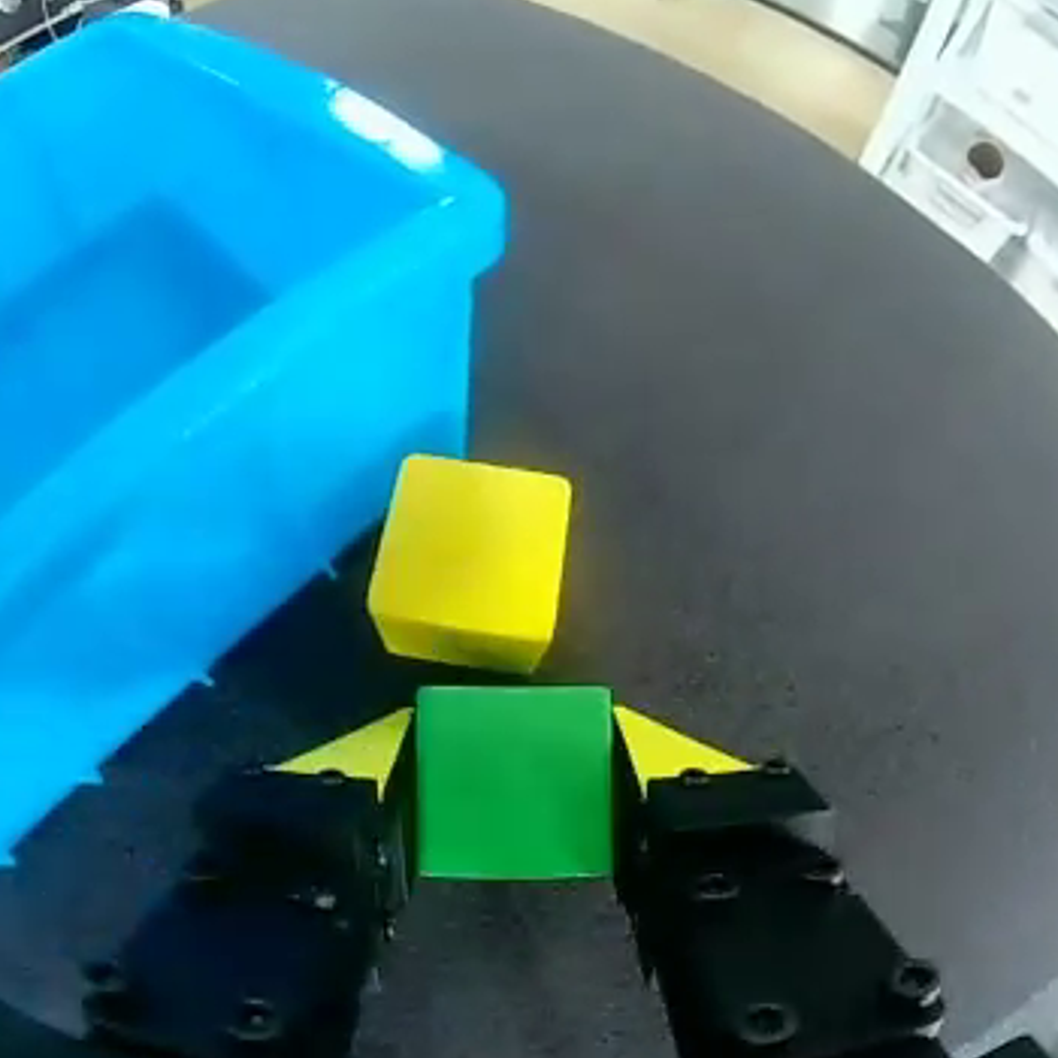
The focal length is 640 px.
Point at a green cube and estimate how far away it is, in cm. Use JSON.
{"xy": [509, 805], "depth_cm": 9.0}
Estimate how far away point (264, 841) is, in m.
0.065
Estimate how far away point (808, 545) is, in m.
0.133
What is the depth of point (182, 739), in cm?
10.5
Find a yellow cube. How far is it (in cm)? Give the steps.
Position in the image: (473, 563)
Endpoints: (380, 551), (562, 579)
Size in the image = sqrt((562 - 380)**2 + (579 - 551)**2) = 184 px
Actual size ~ 2.9 cm
Depth = focal length * actual size / size in the image = 640 * 2.9 / 184 = 10.1 cm
